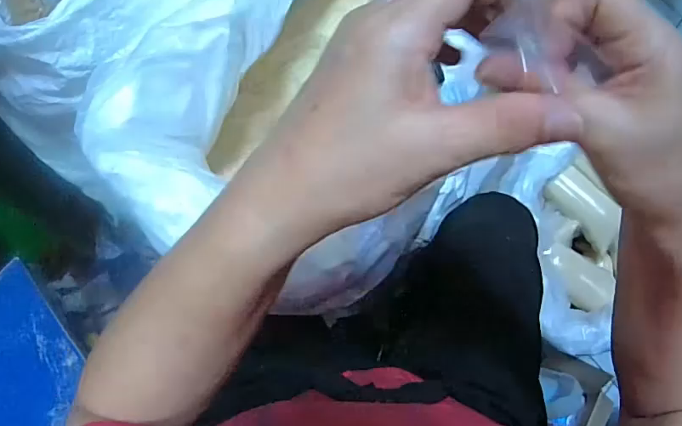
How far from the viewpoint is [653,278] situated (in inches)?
9.03

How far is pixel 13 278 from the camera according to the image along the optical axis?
0.577m

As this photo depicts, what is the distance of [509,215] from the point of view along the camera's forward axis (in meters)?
0.630

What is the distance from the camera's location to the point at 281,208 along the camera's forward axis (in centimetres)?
19.3

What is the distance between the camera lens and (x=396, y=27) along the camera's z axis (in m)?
0.173

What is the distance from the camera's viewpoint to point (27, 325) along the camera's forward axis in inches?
21.82

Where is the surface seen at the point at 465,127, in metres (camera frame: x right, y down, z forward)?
(0.043, -0.029, 0.176)

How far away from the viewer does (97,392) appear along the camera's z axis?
0.262 meters

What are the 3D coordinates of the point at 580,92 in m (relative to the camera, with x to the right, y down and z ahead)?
(0.091, -0.046, 0.180)

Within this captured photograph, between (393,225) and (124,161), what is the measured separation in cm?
21.2

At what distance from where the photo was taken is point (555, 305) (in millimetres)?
642

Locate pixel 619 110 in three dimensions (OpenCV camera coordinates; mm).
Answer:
(105, -39, 176)

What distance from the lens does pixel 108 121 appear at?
34.8cm
